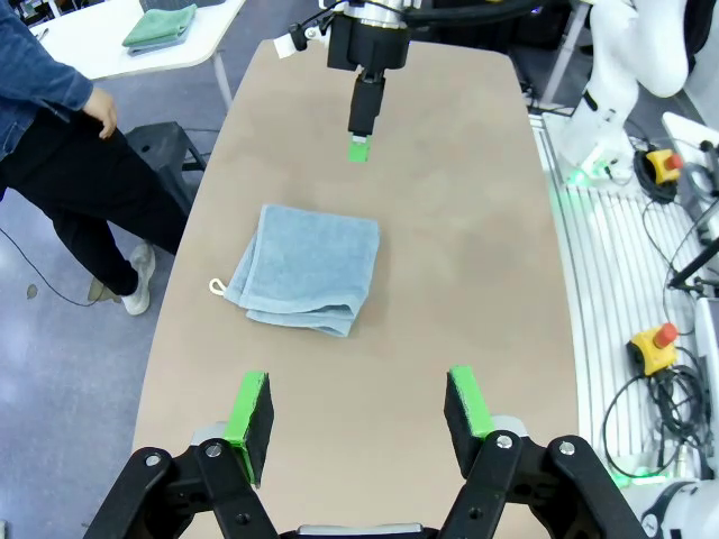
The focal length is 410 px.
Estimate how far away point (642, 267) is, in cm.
74.5
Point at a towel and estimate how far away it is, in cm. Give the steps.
Position in the image: (305, 267)
Endpoints: (241, 258), (371, 280)
Apparent size = √((371 - 241)² + (280 - 258)²) = 132 px
True size ≈ 19.5 cm
Distance from the camera = focal length × true size / apparent size = 410 × 19.5 / 132 = 60.6 cm
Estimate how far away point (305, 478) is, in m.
0.454
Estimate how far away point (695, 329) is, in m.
0.651
